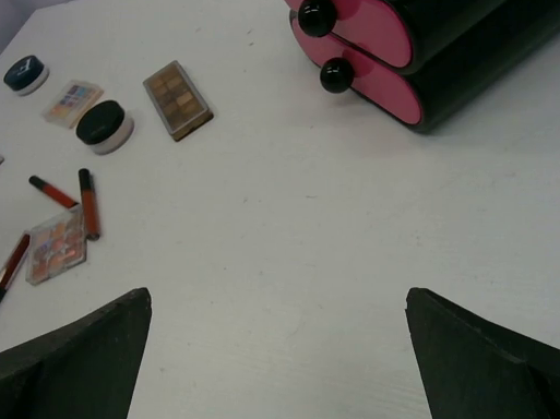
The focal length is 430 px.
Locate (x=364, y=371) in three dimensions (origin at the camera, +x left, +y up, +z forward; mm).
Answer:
(-54, -103, 267)

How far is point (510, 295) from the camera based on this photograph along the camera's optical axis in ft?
0.856

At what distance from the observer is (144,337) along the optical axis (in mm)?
141

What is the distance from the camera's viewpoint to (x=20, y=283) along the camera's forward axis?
0.437 metres

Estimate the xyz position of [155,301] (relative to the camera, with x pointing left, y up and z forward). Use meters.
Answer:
(0.105, -0.078, 0.359)

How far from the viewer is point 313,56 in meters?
0.433

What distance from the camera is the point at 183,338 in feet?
1.080

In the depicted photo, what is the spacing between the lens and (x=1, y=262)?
466mm

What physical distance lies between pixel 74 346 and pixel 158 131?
424mm

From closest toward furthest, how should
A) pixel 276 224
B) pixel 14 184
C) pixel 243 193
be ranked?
pixel 276 224 → pixel 243 193 → pixel 14 184

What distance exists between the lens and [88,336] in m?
0.100

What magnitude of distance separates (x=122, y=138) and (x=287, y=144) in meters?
0.212

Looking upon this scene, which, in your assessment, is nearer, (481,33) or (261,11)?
(481,33)

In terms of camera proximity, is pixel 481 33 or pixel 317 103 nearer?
pixel 481 33

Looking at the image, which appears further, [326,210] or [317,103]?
[317,103]

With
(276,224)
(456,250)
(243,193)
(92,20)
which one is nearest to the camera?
(456,250)

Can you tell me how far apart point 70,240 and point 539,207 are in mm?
421

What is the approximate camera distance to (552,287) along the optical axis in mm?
255

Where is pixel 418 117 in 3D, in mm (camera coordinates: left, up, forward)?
(-106, 70, 330)

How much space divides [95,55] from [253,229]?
464 millimetres

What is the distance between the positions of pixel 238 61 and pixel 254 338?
33.4cm

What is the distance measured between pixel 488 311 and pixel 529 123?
0.153 metres

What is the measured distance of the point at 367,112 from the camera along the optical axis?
1.277 feet
